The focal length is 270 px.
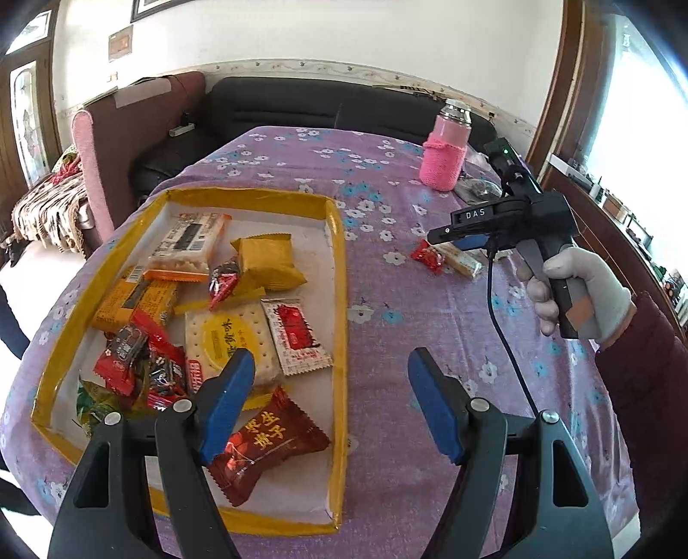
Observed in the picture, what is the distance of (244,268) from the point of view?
21.6 cm

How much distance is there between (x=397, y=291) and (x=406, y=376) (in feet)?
0.311

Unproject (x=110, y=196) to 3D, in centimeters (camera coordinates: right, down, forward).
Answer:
(-105.4, -41.0, 88.7)

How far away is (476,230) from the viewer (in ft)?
0.756

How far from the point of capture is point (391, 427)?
17.3cm

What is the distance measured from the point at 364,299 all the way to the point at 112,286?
0.251 m

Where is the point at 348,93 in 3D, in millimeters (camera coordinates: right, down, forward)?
(94, -1055, 1208)

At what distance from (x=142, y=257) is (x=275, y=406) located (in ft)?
0.704

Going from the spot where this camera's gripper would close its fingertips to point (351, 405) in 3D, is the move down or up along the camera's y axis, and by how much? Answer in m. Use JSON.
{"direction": "down", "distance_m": 0.056}

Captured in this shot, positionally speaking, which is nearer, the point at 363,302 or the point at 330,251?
the point at 363,302

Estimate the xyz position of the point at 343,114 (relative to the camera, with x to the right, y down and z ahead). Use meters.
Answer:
(0.067, -0.926, 1.254)

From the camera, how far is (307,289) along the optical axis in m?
0.251

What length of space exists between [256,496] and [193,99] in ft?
6.072

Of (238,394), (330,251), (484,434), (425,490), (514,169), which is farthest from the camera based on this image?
(330,251)

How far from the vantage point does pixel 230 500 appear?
0.106 meters

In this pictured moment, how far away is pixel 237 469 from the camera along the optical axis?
0.116 meters

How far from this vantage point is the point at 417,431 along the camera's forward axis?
0.561 ft

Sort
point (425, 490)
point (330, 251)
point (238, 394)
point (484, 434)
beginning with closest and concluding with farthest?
point (484, 434)
point (238, 394)
point (425, 490)
point (330, 251)

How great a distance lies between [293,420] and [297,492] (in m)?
0.053

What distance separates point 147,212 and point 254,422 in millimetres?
260

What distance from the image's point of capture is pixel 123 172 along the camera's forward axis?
35.92 inches

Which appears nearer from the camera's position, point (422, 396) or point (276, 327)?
point (422, 396)

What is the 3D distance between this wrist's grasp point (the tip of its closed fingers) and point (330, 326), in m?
0.094

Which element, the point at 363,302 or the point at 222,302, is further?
the point at 363,302

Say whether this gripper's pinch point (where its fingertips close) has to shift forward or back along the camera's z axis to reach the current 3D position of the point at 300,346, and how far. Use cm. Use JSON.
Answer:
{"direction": "forward", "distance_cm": 6.3}

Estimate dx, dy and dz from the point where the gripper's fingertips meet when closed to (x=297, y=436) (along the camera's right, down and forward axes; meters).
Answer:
(-0.020, 0.056, 0.008)

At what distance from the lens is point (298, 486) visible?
0.133m
